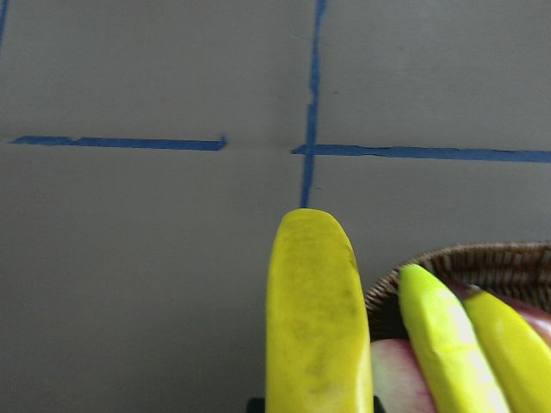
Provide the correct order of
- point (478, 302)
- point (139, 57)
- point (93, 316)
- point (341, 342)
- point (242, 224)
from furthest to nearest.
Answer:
point (139, 57) → point (93, 316) → point (242, 224) → point (478, 302) → point (341, 342)

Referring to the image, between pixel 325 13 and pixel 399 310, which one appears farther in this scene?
pixel 325 13

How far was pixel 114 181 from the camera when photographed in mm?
428

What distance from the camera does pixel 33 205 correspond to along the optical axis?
449 millimetres

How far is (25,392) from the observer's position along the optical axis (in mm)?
418

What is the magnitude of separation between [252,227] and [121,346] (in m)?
0.18

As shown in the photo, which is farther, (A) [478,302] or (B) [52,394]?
(B) [52,394]

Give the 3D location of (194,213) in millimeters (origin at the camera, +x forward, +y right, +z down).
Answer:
(401, -83, 9)

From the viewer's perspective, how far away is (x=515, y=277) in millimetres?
295

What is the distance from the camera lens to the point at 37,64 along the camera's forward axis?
47.7 cm

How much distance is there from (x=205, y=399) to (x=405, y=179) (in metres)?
0.28

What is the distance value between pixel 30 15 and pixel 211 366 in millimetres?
473

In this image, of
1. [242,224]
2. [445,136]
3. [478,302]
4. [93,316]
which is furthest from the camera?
[93,316]

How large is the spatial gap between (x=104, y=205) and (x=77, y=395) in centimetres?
19.6

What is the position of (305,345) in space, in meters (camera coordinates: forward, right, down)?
(0.126, 0.009, 0.044)

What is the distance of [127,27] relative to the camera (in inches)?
17.82

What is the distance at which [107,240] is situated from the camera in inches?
16.56

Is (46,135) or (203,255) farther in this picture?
(46,135)

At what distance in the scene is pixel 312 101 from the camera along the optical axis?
1.270 feet

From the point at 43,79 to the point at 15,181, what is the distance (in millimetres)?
125

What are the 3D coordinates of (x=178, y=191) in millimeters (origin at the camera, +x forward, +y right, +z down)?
(408, -100, -14)

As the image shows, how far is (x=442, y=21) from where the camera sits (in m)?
0.37

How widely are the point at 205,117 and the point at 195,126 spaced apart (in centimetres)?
1.4
